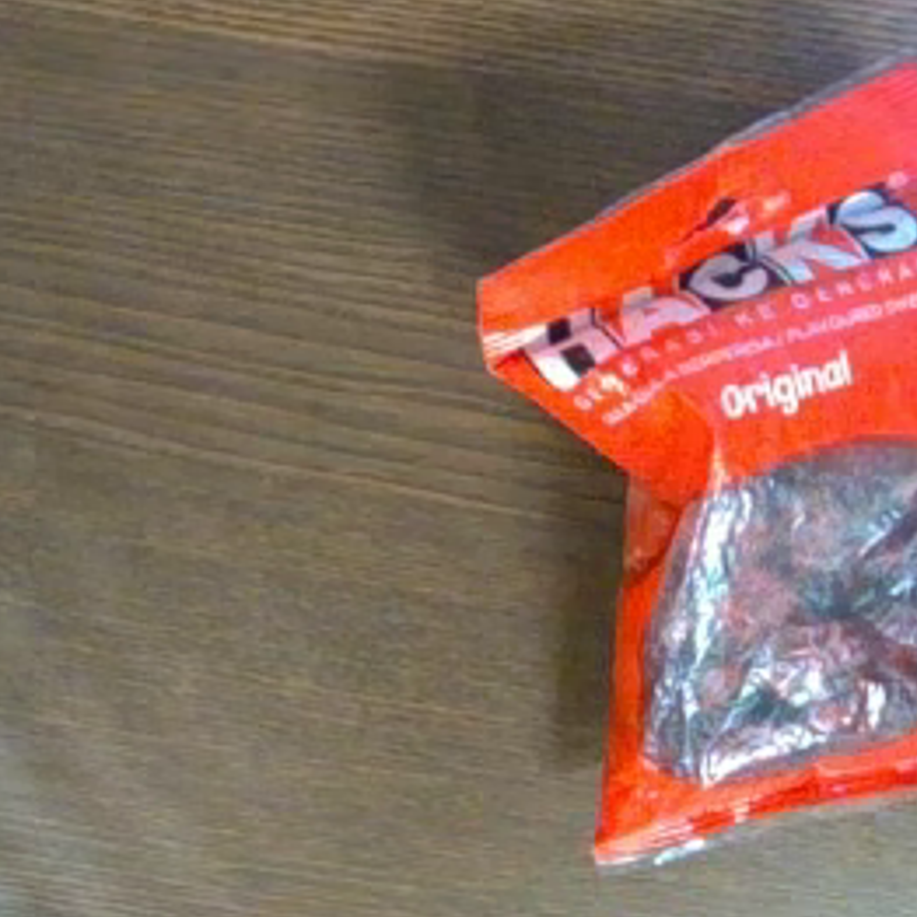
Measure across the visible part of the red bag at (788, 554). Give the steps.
Real size ≈ 14.5 cm
Edges: (701, 162), (844, 801)
Size in pixels = sqrt((844 - 701)^2 + (801 - 162)^2) = 655 px
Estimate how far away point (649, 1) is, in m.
0.268
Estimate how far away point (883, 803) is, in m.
0.287
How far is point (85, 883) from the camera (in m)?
0.303
